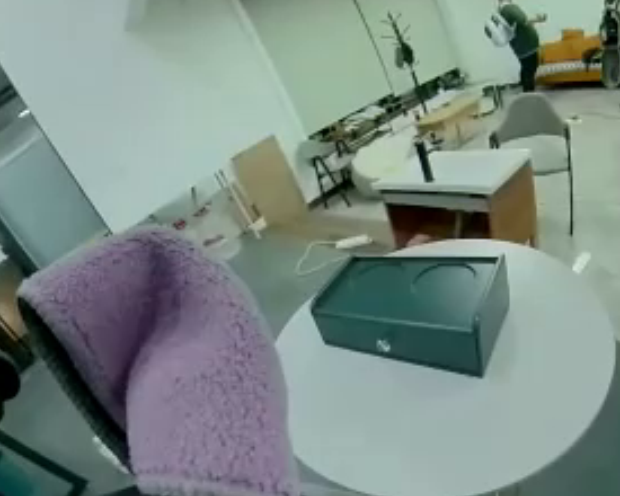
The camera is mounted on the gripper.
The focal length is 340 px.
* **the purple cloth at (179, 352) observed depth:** 8.1 cm
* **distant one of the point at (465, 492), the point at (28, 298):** The point at (465, 492)
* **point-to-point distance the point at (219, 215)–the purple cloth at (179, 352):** 304.2 cm
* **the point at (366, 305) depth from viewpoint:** 47.3 cm
